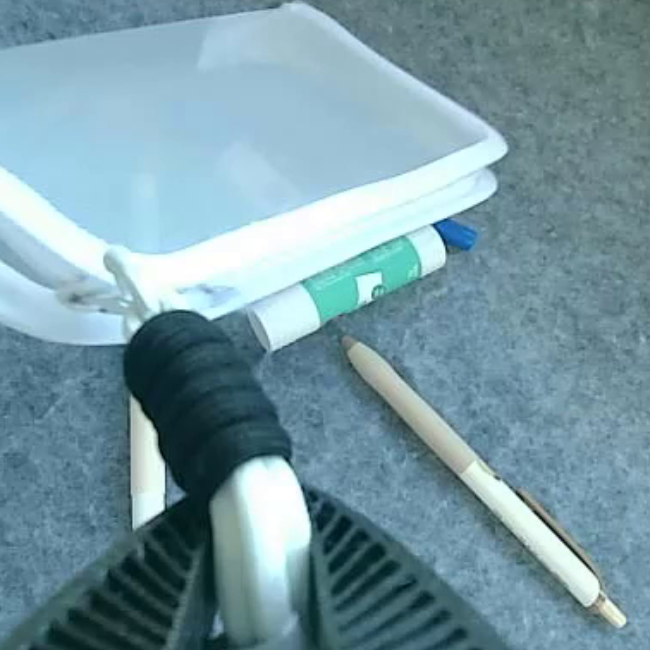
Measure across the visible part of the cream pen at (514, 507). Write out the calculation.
Physical span ≈ 14.8 cm
Edge pixels: (350, 337), (625, 623)
Span in the image = sqrt((625 - 350)^2 + (623 - 337)^2) = 397 px
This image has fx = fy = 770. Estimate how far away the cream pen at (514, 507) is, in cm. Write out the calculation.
Distance from the camera = focal length * physical span / span in the image = 770 * 14.8 / 397 = 28.7 cm
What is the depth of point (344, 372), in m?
0.309
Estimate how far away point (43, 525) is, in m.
0.273
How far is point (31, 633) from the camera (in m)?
0.089
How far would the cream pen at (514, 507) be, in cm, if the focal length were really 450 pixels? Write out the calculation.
Distance from the camera = focal length * physical span / span in the image = 450 * 14.8 / 397 = 16.8 cm
